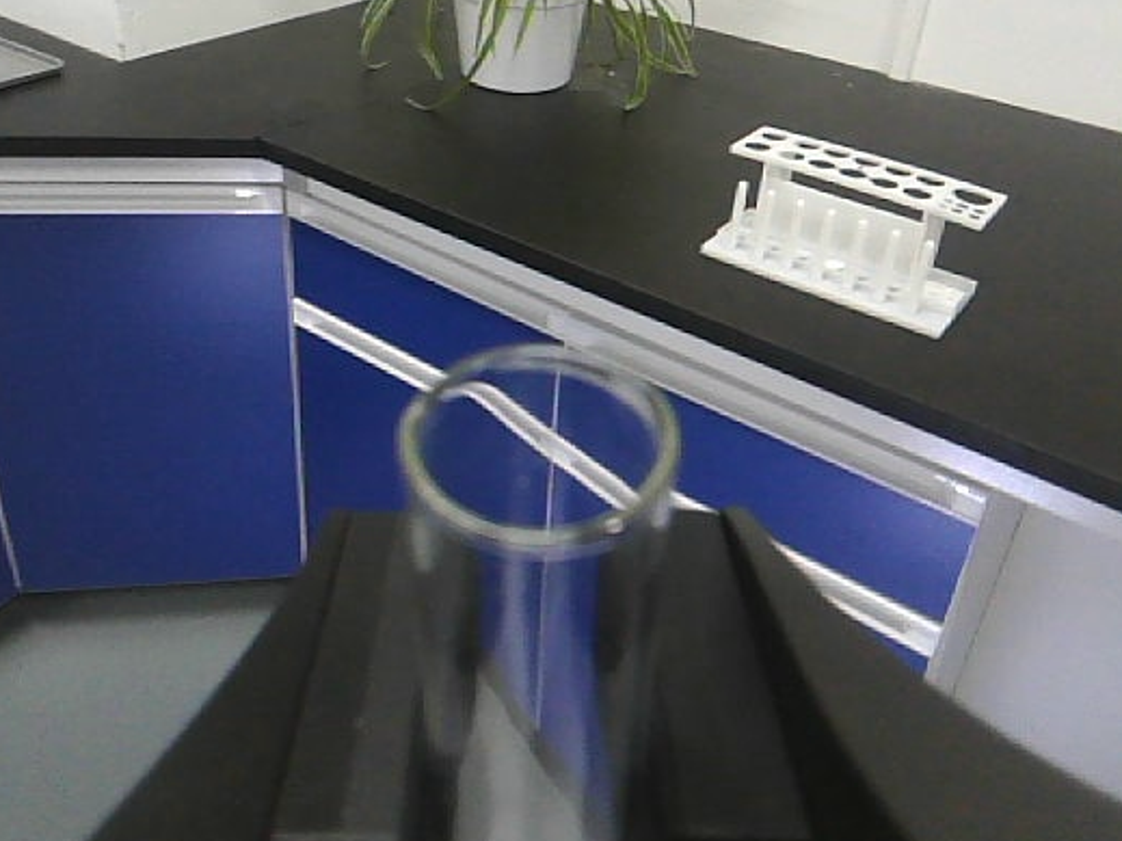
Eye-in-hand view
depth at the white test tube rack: 93.0 centimeters
